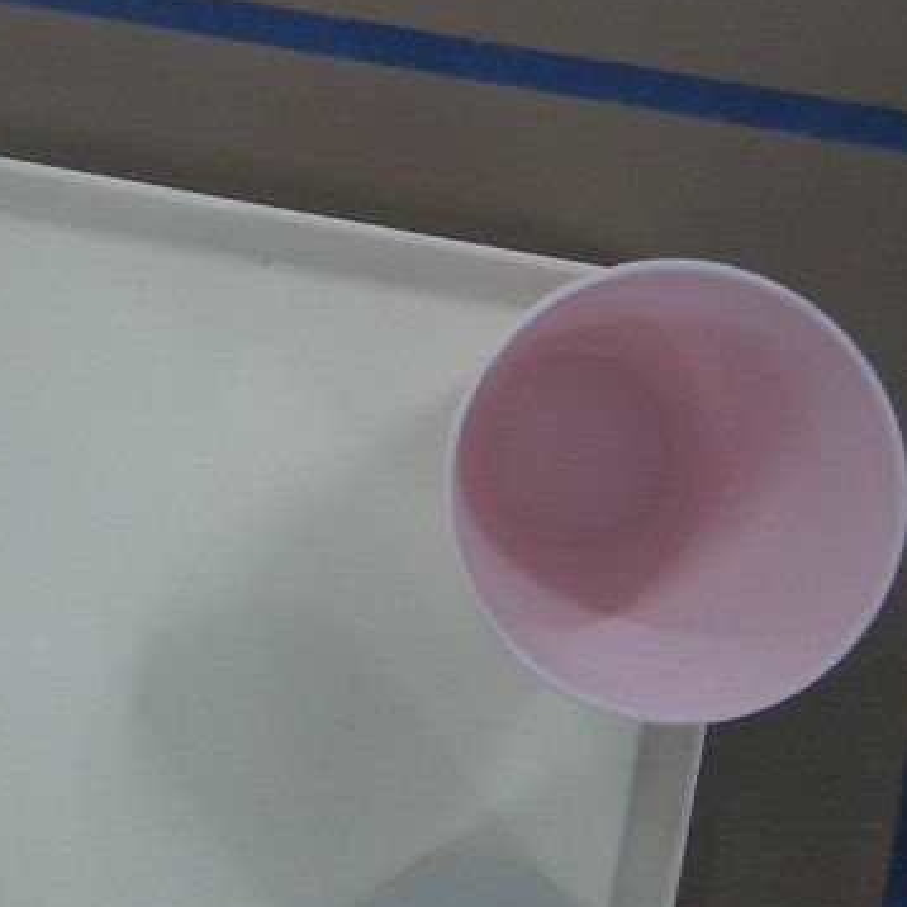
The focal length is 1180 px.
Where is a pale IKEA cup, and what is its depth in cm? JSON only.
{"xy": [680, 467], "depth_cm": 26.7}
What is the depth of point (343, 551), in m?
0.276
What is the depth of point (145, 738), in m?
0.276
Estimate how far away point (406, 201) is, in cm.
28.1
